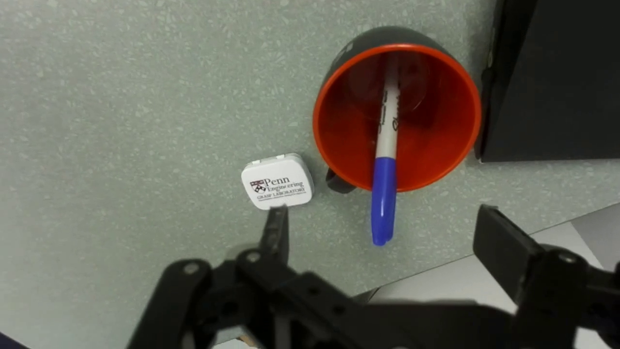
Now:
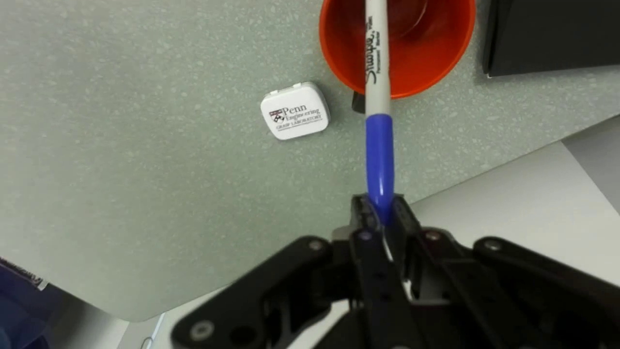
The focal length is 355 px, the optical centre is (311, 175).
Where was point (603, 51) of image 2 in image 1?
[600, 146]
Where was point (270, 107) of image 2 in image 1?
[251, 177]
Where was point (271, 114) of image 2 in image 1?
[252, 184]
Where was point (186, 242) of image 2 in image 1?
hidden
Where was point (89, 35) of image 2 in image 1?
[66, 95]
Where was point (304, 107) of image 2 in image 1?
[287, 180]
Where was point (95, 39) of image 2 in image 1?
[71, 99]
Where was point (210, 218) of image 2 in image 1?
hidden
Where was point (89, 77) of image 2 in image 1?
[64, 135]
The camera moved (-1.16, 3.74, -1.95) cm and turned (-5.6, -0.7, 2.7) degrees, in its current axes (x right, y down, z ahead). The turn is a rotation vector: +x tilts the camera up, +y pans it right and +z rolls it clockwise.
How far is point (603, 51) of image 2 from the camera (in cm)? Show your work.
Match in image 1: (600, 146)
Lens distortion: small
With the camera's turn undone = (600, 146) rotated by (5.6, 0.7, -2.7) degrees = (609, 96)
Shift in y = 96 - 51 = 45 px
Pixels from centre = 96 - 175 = -79 px
Depth = (focal length * move down - pixels from centre * move ahead) / shift = (355 * 3.74 - (-79) * (-1.95)) / 45 = (1327.7 - 154.05) / 45 = 1173.65 / 45 = 26.1 cm
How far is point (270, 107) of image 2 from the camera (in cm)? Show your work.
Match in image 1: (251, 177)
Lens distortion: small
With the camera's turn undone = (251, 177) rotated by (5.6, 0.7, -2.7) degrees = (255, 145)
Shift in y = 145 - 107 = 38 px
Pixels from centre = 145 - 175 = -30 px
Depth = (focal length * move down - pixels from centre * move ahead) / shift = (355 * 3.74 - (-30) * (-1.95)) / 38 = (1327.7 - 58.5) / 38 = 1269.2 / 38 = 33.4 cm
